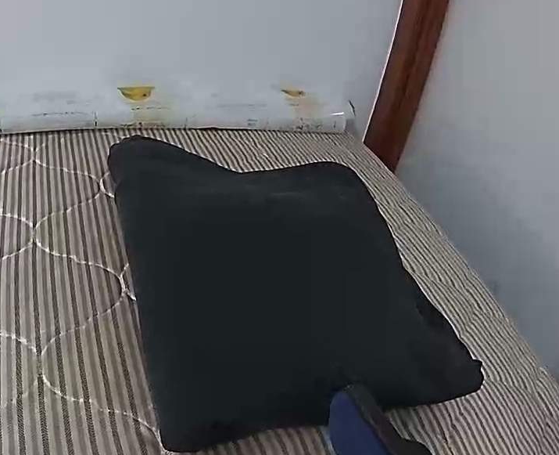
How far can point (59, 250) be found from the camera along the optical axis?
386 mm

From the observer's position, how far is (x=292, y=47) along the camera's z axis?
2.252ft

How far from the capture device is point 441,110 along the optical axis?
81.3 centimetres

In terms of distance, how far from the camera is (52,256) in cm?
37.7

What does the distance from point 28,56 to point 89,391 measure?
0.451m

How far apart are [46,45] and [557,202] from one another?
2.388 ft

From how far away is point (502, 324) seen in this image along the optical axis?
48.3 cm

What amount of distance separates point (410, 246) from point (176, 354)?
13.28 inches

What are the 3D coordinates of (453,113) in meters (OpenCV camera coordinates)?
(0.310, -0.195, 0.788)

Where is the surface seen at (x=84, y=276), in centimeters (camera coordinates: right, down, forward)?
(-15.9, 4.0, 37.0)

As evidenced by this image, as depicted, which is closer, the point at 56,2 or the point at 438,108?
the point at 56,2

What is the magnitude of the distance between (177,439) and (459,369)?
0.230 metres

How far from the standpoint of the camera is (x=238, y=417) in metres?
0.278

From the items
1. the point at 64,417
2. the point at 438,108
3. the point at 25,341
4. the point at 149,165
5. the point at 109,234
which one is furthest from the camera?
the point at 438,108

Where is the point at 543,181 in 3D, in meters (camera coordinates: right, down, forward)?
(0.399, -0.071, 0.638)

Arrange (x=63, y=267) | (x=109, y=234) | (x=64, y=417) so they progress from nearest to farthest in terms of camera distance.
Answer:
(x=64, y=417), (x=63, y=267), (x=109, y=234)

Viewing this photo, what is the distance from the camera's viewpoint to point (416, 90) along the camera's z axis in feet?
2.558

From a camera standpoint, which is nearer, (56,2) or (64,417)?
(64,417)

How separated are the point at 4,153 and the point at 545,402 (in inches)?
25.12

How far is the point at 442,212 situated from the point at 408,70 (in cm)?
25.0

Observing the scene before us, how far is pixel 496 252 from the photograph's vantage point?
722mm

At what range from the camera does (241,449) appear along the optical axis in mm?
291

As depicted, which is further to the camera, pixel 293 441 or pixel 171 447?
pixel 293 441
